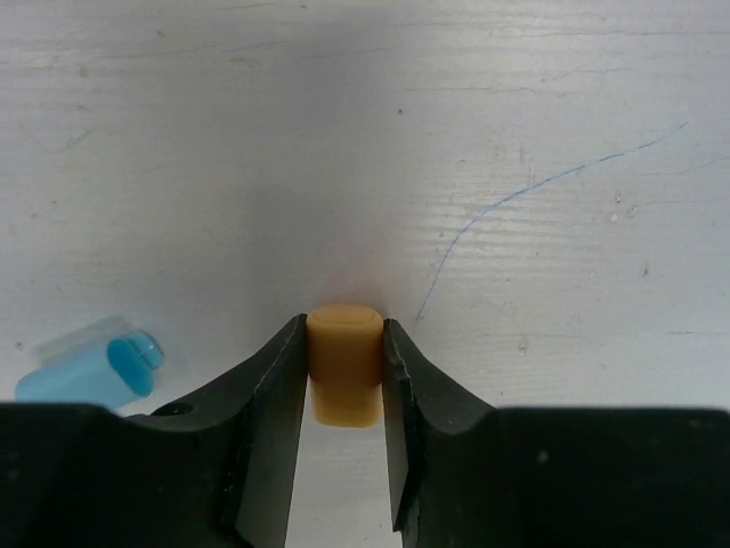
how far is the spot at column 38, row 231 from the spot at column 58, row 111 in real life
Answer: The distance from the spot at column 58, row 111 to the spot at column 38, row 231 is 0.040 m.
How much distance separates the camera from the spot at column 324, row 493?
Answer: The spot at column 324, row 493 is at a depth of 0.191 m.
From where this photo was taken, how far away is the spot at column 78, row 139?
Answer: In this image, the depth of the spot at column 78, row 139 is roughly 0.130 m.
What's the distance from my viewpoint to the spot at column 58, row 111?
Answer: The spot at column 58, row 111 is at a depth of 0.126 m.
